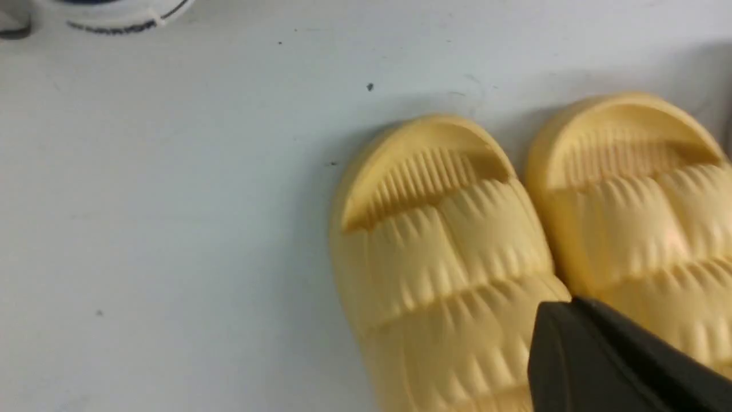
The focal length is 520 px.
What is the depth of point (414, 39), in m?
0.283
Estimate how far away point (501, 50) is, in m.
0.284
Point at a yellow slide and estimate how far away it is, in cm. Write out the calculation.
Pixel: (446, 279)
Opposite edges: (345, 312), (544, 238)
Apparent size = √((544 - 345)² + (312 - 238)²) = 212 px
Physical size ≈ 10.1 cm
Depth = focal length · physical size / apparent size = 520 · 10.1 / 212 = 24.8 cm
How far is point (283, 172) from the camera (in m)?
0.279
